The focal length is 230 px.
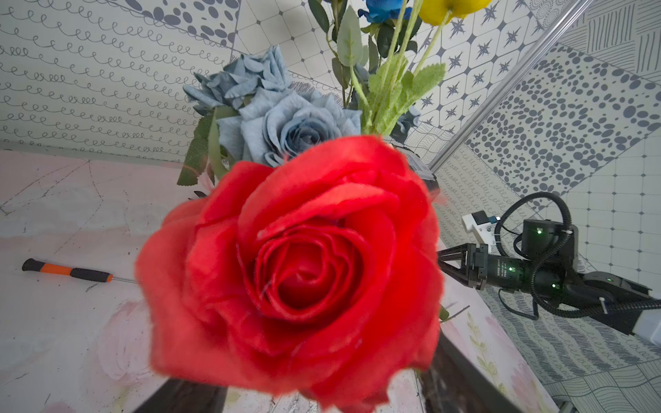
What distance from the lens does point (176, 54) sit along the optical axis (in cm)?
41.4

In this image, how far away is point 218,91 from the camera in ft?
0.546

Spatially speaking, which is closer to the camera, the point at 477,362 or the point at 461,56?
the point at 477,362

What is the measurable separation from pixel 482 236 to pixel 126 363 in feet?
2.038

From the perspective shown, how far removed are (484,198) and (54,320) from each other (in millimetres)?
1042

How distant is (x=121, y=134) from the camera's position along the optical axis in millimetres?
475

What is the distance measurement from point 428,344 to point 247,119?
0.437 feet

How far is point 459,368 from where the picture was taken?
0.221 ft

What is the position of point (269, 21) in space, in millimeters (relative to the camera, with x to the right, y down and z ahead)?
(-104, -310, 428)

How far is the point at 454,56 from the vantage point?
62.7cm

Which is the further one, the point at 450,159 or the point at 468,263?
the point at 450,159

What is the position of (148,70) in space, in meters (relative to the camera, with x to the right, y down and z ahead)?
(-0.321, -0.220, 0.417)

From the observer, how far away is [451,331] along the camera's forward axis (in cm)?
58.4

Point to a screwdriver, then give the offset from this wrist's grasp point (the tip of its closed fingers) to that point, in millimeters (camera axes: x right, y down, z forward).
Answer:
(68, 273), offset (-360, 44, 228)

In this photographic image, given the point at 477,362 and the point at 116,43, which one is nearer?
the point at 116,43

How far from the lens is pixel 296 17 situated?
0.438 metres

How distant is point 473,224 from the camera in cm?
49.2

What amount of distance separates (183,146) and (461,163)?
2.989ft
